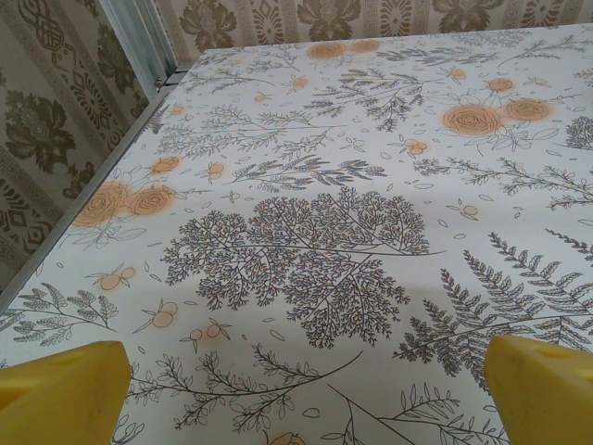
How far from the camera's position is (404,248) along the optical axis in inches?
7.87

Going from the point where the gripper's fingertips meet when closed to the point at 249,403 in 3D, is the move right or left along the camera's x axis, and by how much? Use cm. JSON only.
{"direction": "left", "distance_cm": 2.4}

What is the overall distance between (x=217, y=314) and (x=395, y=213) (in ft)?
0.386

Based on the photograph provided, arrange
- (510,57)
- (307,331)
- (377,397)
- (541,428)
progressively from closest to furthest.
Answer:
(541,428) → (377,397) → (307,331) → (510,57)

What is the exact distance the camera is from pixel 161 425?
15.7 centimetres

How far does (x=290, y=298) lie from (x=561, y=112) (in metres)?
0.237

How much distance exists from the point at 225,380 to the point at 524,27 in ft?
1.411

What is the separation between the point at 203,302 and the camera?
0.196 m

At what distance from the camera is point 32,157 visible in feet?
1.016

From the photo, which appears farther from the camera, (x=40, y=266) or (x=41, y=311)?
(x=40, y=266)

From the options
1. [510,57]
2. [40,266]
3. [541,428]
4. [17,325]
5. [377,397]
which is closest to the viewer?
[541,428]

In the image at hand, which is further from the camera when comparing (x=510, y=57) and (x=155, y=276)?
(x=510, y=57)

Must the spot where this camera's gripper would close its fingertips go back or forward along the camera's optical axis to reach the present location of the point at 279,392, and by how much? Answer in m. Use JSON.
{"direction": "forward", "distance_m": 0.065}

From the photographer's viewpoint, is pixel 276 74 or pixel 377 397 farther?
pixel 276 74

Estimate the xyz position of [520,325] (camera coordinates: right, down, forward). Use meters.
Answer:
(0.100, 0.047, 0.163)

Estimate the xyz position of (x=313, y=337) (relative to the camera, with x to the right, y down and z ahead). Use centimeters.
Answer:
(0.7, 5.5, 17.3)

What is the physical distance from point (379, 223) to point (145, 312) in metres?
0.142

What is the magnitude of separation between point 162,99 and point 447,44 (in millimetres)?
299

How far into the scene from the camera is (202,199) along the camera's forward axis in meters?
0.251

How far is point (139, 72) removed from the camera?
0.431m

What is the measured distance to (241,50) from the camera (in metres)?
0.412

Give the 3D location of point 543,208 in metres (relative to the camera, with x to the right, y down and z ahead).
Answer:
(0.139, -0.009, 0.204)

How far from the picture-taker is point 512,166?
229mm

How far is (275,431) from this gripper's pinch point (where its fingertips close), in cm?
7.7

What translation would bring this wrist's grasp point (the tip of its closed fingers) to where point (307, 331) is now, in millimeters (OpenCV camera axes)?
(2, 18, 82)

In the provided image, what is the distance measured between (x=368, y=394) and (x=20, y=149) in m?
0.330

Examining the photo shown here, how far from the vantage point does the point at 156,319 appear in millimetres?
193
